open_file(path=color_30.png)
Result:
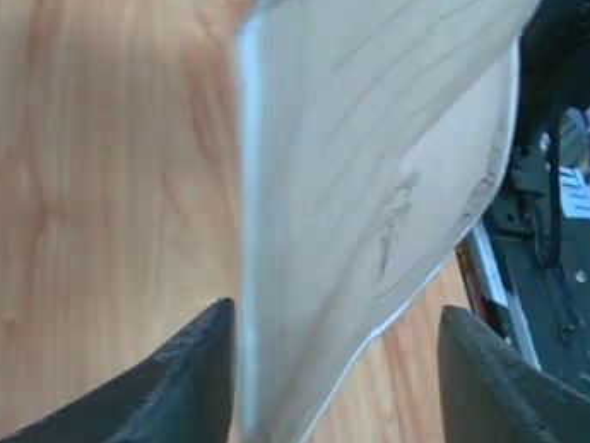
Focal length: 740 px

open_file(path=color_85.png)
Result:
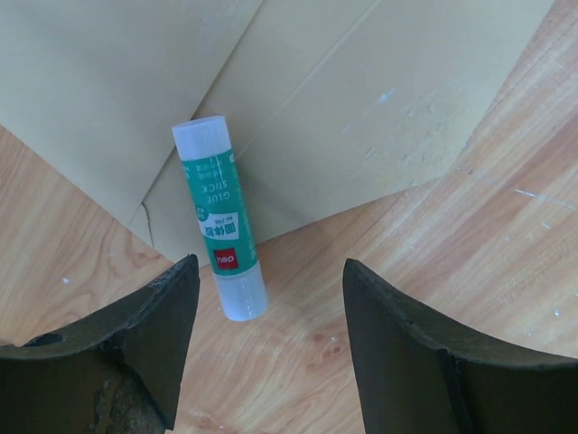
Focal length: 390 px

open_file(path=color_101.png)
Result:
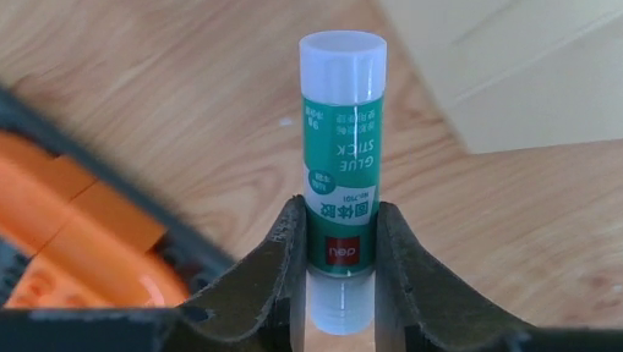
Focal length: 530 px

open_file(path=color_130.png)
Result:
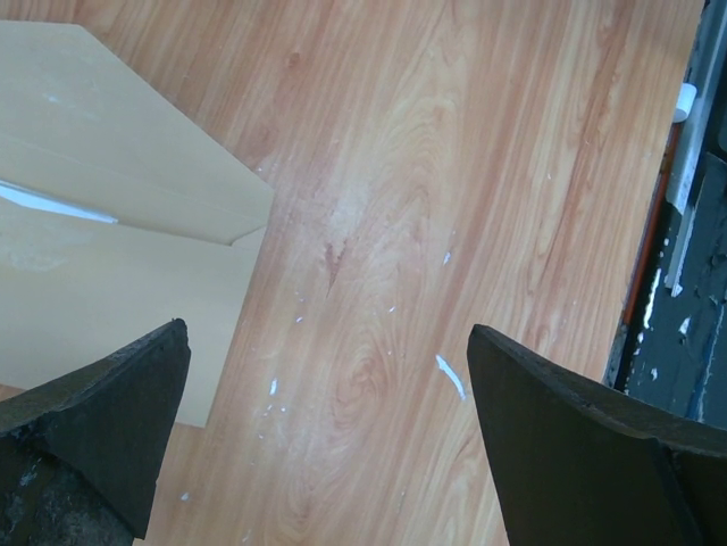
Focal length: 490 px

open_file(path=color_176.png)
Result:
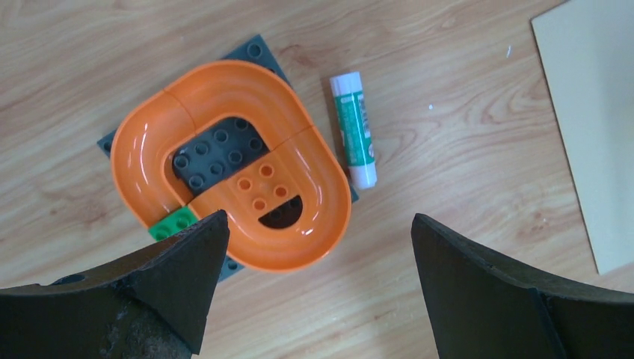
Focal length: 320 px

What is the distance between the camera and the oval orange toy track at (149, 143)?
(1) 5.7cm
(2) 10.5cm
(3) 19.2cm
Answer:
(3)
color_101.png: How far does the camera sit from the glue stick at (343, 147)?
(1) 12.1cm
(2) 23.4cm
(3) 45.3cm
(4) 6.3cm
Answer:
(1)
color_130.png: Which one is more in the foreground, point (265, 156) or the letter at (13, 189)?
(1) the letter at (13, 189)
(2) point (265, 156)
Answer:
(1)
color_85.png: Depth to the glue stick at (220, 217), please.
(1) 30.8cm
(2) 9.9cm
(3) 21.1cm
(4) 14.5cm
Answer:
(4)
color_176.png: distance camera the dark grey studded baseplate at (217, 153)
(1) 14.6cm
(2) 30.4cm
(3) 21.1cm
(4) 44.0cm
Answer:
(3)
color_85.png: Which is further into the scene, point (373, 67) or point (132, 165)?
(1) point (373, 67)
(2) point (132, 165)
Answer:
(2)
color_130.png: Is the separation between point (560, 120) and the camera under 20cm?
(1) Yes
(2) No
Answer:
(2)
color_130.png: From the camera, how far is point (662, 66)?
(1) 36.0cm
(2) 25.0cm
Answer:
(1)
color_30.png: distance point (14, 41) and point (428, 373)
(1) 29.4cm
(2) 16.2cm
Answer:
(1)
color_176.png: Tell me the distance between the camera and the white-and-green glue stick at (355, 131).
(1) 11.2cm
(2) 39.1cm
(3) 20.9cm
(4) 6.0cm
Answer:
(3)
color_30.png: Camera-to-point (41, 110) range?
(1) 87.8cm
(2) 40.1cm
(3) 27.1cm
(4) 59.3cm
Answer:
(2)
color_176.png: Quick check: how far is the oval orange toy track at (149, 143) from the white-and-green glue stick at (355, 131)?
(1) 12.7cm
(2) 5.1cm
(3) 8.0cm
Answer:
(1)
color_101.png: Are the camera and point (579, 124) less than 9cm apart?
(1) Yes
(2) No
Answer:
(2)
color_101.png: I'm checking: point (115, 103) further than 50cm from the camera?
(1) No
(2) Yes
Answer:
(1)
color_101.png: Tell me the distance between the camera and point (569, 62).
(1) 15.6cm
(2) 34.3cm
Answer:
(1)
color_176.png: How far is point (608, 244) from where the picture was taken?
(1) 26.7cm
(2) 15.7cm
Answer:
(1)
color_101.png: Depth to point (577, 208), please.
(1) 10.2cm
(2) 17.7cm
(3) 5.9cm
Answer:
(2)
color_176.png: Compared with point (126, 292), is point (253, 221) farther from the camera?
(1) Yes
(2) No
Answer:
(1)
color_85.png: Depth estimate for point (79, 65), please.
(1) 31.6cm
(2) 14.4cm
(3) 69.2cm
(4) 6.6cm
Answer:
(2)
